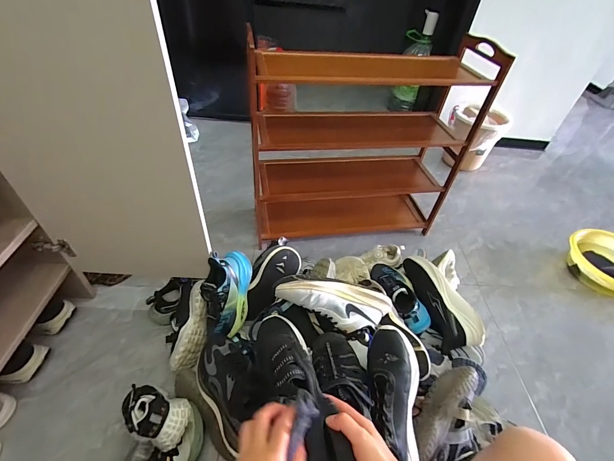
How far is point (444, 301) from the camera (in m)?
0.80
